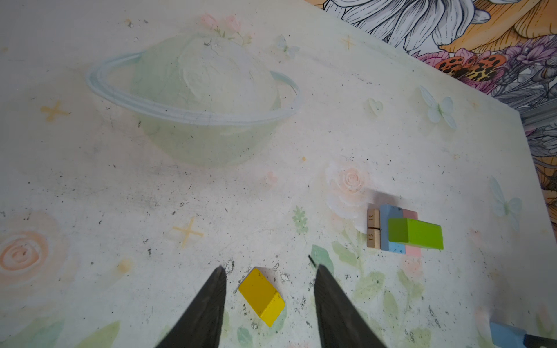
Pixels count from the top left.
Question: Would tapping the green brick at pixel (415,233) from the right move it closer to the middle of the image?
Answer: Yes.

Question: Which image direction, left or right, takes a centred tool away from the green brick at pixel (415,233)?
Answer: Left.

